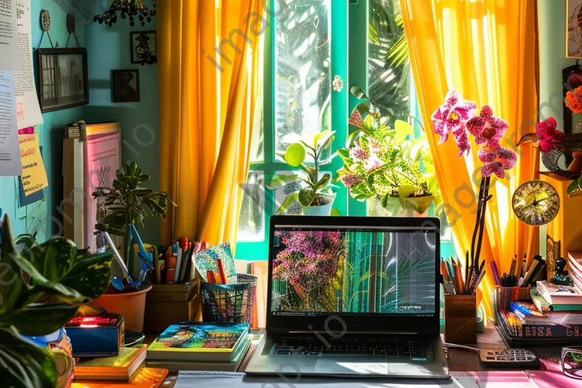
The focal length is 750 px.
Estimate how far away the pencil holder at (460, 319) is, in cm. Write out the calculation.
Edges: (460, 294), (460, 344)
Actual span: about 12.7 cm
Apparent span = 344 - 294 = 50 px
Distance = focal length * actual span / apparent span = 750 * 12.7 / 50 = 190.5 cm
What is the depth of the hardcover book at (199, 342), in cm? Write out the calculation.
Edges: (154, 341), (247, 342)
Actual span: about 22.2 cm
Apparent span = sqrt((247 - 154)^2 + (342 - 341)^2) = 93 px
Distance = focal length * actual span / apparent span = 750 * 22.2 / 93 = 179.0 cm
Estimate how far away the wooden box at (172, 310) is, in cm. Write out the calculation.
Edges: (145, 307), (200, 307)
Actual span: about 14.5 cm
Apparent span = 200 - 145 = 55 px
Distance = focal length * actual span / apparent span = 750 * 14.5 / 55 = 197.7 cm
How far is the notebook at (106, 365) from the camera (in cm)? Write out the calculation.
Edges: (74, 370), (144, 360)
Actual span: about 15.3 cm
Apparent span = sqrt((144 - 74)^2 + (370 - 360)^2) = 71 px
Distance = focal length * actual span / apparent span = 750 * 15.3 / 71 = 161.6 cm
